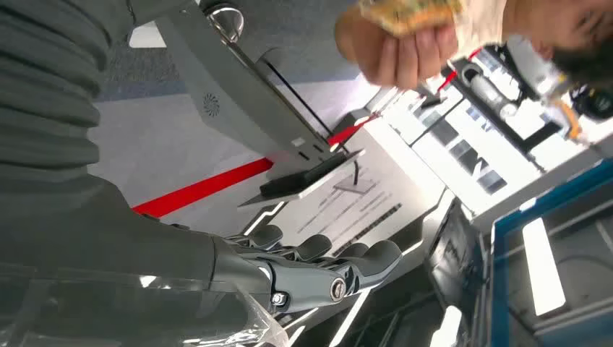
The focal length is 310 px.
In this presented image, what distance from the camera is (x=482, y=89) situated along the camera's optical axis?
1.660 metres

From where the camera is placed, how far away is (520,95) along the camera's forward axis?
1.570m

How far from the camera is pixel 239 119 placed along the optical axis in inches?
45.53

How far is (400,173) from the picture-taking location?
196.09 inches

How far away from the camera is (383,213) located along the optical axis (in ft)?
16.877

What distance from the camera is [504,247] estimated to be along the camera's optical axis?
3.424 m

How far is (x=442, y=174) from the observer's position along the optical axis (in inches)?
210.12

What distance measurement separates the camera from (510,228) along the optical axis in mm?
3369

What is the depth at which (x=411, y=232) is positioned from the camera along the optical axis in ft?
16.320

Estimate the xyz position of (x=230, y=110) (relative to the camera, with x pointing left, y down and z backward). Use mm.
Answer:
(284, -249, -1171)
